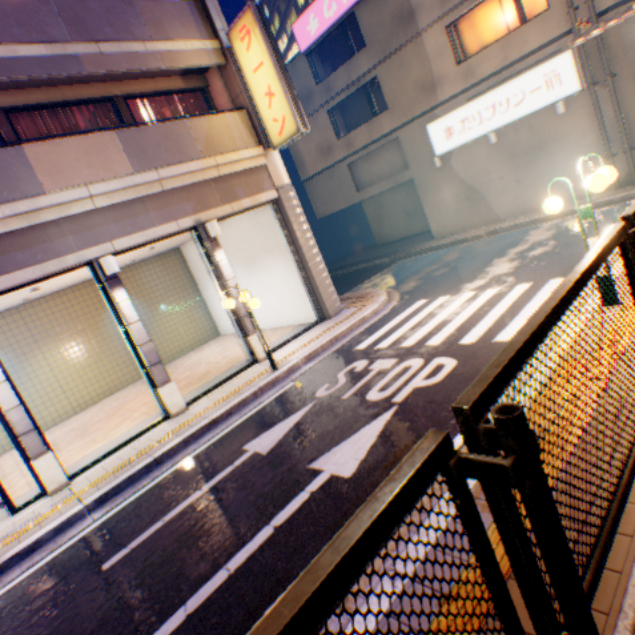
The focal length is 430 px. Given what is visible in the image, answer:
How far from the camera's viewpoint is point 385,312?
13.0 metres

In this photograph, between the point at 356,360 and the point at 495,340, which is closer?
the point at 495,340

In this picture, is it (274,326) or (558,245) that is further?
(274,326)

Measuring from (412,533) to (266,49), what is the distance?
458 inches

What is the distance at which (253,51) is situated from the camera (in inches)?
449

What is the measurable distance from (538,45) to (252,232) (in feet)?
41.1

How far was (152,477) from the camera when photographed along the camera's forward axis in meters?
8.27

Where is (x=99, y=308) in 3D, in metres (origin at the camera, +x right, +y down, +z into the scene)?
(-8.50, -0.38, 16.61)

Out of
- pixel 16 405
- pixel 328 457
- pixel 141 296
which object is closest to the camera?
pixel 328 457

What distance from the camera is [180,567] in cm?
535

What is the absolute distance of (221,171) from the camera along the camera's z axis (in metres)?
12.0

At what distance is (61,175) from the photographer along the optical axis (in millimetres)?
9353

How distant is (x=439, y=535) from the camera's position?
12.9ft

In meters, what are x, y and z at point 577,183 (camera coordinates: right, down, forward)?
(10.09, -5.24, 16.44)

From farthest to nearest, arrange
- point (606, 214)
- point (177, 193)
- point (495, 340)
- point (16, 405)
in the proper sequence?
1. point (606, 214)
2. point (177, 193)
3. point (16, 405)
4. point (495, 340)

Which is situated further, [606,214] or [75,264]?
[606,214]

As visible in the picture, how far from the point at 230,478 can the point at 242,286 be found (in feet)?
35.3

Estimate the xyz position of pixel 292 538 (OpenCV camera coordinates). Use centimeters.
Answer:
(-29, 258, 503)

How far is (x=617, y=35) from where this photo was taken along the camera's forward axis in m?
13.9

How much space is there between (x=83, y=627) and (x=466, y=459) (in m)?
5.84

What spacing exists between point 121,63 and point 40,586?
11012mm

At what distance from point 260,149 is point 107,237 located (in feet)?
17.4

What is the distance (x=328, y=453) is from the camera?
651 cm
